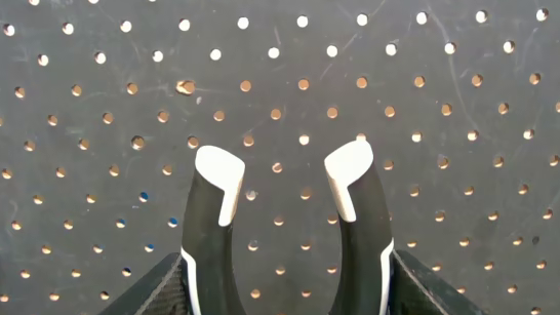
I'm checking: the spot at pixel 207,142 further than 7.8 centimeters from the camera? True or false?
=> True.
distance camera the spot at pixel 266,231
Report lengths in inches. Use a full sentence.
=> The distance between the lens and the spot at pixel 266,231 is 6.4 inches.
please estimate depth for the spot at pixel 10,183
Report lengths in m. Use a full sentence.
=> The camera sees the spot at pixel 10,183 at a depth of 0.158 meters.
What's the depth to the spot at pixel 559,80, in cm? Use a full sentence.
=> The spot at pixel 559,80 appears at a camera distance of 14.5 centimeters.
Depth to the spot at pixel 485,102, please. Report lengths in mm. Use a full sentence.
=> The camera is separated from the spot at pixel 485,102 by 148 millimeters.
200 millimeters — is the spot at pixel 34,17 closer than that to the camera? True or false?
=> True.
